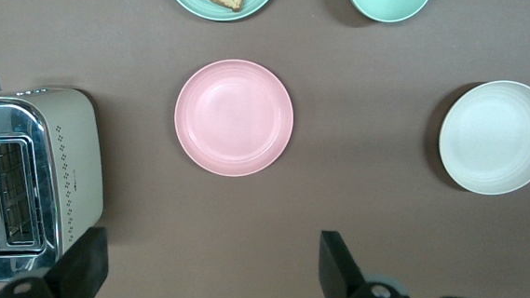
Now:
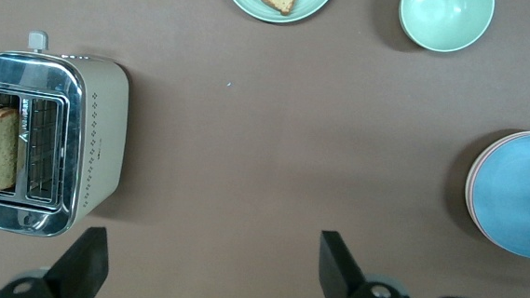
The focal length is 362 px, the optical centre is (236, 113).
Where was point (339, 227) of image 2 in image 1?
[328, 208]
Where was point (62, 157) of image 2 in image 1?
[37, 197]
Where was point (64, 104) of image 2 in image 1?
[28, 144]
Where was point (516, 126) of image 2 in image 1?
[476, 79]
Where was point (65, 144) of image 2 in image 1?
[37, 184]
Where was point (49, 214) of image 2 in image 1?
[36, 257]
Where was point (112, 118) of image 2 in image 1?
[82, 146]
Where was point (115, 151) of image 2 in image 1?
[93, 177]
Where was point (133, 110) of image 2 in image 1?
[103, 133]
